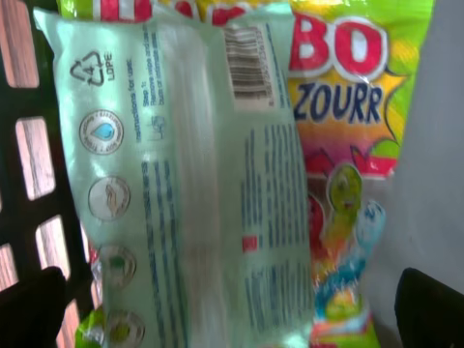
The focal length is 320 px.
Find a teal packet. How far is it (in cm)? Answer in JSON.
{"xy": [186, 170], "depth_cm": 9.2}
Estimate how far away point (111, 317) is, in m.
0.091
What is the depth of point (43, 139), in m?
0.099
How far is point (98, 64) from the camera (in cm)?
8.8
